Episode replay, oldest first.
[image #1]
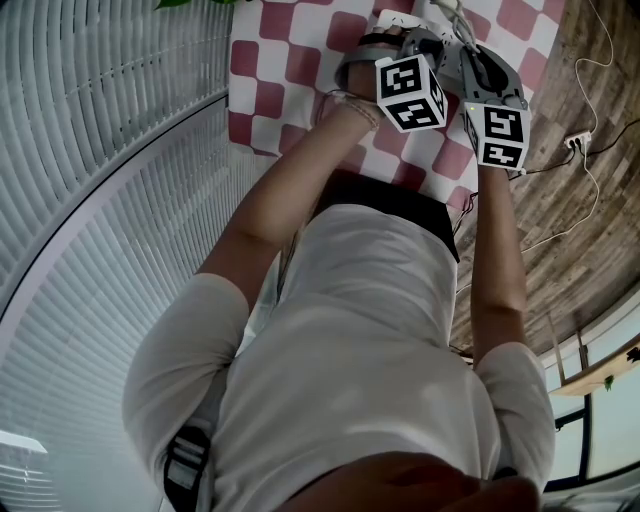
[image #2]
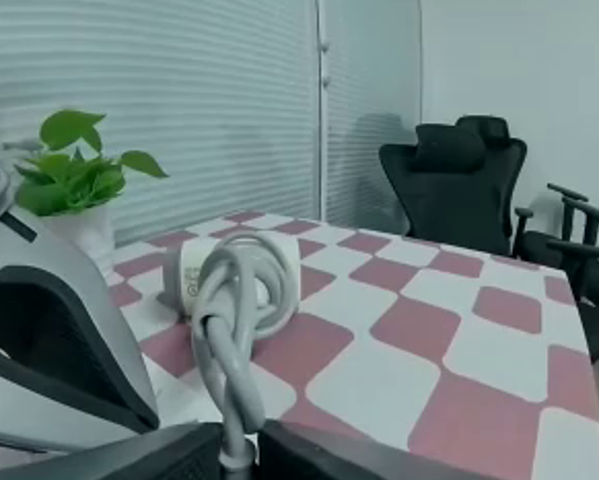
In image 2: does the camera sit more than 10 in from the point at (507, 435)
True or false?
false

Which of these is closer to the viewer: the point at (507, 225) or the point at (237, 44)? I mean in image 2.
the point at (237, 44)

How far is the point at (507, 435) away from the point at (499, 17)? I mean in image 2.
roughly 91.2 in

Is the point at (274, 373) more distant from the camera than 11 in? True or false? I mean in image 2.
false

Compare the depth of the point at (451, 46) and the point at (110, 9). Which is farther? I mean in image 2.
Looks like the point at (451, 46).

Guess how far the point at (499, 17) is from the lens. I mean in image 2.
Its depth is about 62.2 in.

